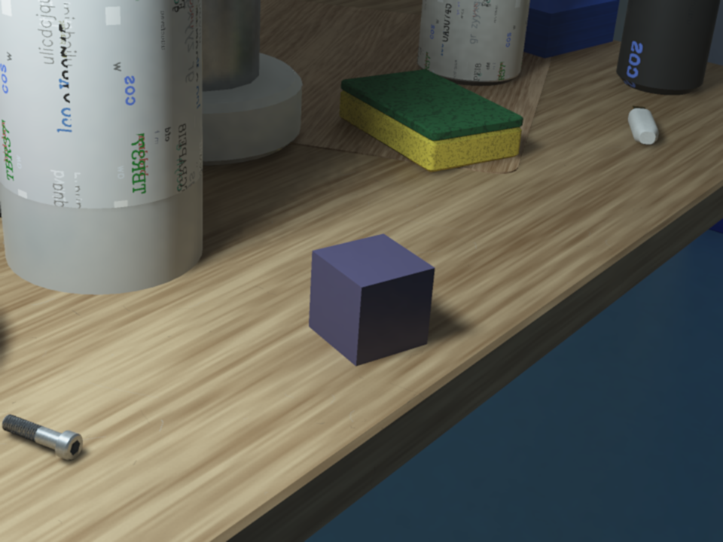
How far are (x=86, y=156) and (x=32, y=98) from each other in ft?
0.099

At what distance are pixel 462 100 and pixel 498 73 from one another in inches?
4.59

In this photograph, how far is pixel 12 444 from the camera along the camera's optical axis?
36.8 centimetres

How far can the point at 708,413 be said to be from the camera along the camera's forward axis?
6.925 feet

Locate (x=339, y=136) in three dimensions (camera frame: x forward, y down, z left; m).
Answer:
(0.649, -0.080, 0.013)

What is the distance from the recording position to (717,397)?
2.166m

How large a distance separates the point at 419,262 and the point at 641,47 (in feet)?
1.302

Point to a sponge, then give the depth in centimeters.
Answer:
(431,119), 61.2 centimeters

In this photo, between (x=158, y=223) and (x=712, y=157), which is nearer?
(x=158, y=223)

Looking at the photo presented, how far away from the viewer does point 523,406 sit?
82.37 inches

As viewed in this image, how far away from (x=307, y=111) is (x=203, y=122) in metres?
0.118

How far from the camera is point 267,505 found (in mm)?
349

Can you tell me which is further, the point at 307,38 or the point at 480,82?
the point at 307,38

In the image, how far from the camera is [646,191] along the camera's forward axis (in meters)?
0.605

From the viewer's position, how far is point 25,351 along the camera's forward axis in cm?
42.0

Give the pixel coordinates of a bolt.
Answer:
[45, 436]

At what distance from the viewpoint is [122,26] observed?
415 millimetres

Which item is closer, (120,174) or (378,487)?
(120,174)

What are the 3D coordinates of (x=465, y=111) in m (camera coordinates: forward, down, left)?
(0.629, -0.092, -0.060)
